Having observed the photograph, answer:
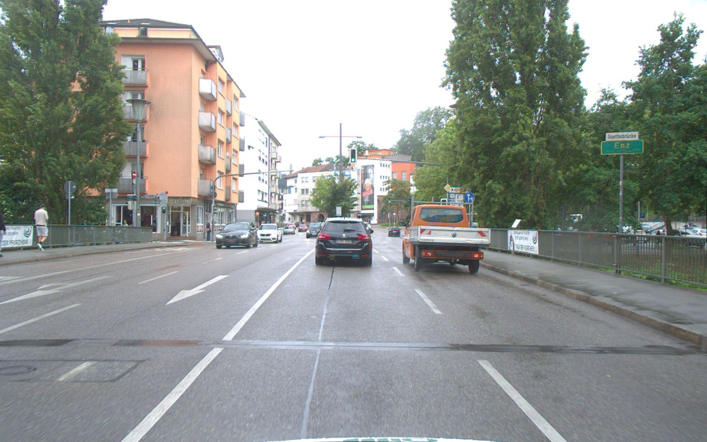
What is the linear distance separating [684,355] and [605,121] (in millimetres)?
35971

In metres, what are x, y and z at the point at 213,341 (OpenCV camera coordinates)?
(-1.73, 1.41, 7.05)

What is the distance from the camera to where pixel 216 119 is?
5593cm

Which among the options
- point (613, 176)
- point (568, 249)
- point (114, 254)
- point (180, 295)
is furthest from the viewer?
point (613, 176)

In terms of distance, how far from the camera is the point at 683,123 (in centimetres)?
3808

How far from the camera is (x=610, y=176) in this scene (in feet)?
125

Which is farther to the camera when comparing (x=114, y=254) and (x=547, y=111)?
(x=547, y=111)

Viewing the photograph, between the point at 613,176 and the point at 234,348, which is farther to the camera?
the point at 613,176

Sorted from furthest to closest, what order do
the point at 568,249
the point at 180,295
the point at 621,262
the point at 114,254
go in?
the point at 114,254
the point at 568,249
the point at 621,262
the point at 180,295

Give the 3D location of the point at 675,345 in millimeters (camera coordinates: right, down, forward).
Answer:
(3951, 1527, 7428)

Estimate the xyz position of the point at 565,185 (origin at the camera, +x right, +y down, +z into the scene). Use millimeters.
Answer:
(14851, -2164, 42800)

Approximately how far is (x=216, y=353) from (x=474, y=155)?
34.1 m

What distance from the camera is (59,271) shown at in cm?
1550

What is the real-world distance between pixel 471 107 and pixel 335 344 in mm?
32389

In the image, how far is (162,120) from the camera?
166 feet

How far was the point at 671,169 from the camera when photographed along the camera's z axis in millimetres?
42049

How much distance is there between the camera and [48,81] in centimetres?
3750

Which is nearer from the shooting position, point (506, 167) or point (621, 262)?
point (621, 262)

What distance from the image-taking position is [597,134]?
3844 centimetres

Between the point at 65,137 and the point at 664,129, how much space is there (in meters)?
38.8

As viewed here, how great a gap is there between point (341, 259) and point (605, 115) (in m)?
27.4

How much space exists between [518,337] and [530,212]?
31.3m

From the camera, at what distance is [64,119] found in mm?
36548
